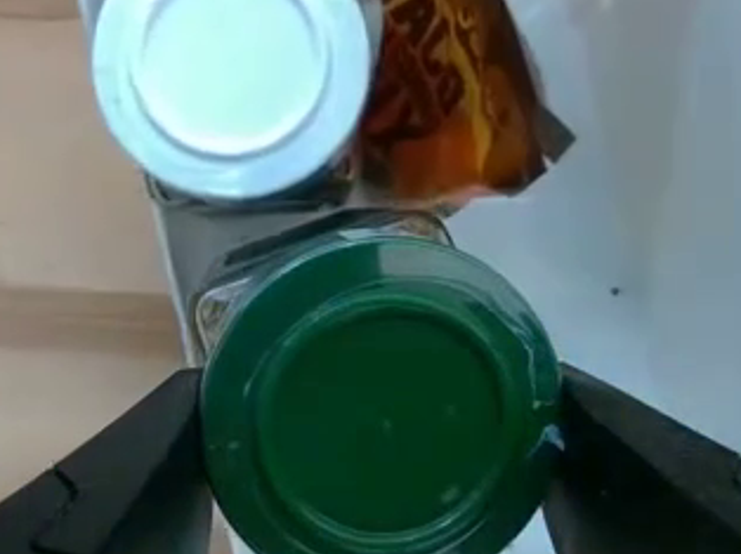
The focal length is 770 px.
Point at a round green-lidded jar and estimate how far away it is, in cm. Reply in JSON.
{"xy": [381, 420], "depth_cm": 9.0}
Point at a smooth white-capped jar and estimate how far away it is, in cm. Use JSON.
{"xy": [232, 53], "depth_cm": 12.1}
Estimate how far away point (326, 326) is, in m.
0.09
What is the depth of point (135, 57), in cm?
11.9
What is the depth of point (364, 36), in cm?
12.1
